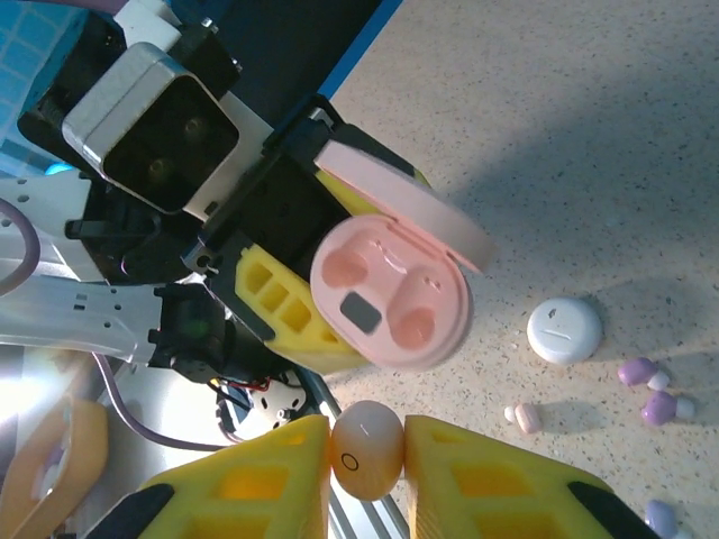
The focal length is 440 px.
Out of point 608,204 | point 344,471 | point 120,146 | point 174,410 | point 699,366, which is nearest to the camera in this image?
point 344,471

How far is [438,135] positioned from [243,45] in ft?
1.109

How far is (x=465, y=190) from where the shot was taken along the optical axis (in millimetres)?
432

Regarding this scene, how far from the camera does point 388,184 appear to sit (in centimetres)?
10.7

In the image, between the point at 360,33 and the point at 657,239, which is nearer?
the point at 657,239

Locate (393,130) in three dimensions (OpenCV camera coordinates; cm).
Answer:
(4.0, -17.4, 53.4)

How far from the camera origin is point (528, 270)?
362 mm

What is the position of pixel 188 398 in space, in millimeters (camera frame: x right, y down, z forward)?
(-244, 175, 619)

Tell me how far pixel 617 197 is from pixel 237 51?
53.8 centimetres

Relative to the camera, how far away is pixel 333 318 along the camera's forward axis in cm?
14.5

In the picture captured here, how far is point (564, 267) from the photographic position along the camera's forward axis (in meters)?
0.343

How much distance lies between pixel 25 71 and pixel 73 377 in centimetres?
53.1

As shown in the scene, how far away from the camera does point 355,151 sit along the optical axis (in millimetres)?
116

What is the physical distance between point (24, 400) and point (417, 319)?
1.125 meters

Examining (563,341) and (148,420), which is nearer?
(563,341)

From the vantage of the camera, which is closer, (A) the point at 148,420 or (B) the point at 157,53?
(B) the point at 157,53

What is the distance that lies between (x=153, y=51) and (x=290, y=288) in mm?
88

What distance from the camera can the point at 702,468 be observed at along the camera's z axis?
251 mm

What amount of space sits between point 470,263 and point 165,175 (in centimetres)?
10.6

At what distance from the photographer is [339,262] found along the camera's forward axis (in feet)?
0.501

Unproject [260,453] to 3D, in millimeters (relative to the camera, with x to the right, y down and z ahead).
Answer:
(-17, 30, 73)

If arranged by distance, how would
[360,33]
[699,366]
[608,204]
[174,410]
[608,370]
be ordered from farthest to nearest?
[360,33] > [174,410] > [608,204] > [608,370] > [699,366]

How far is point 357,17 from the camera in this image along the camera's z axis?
26.71 inches
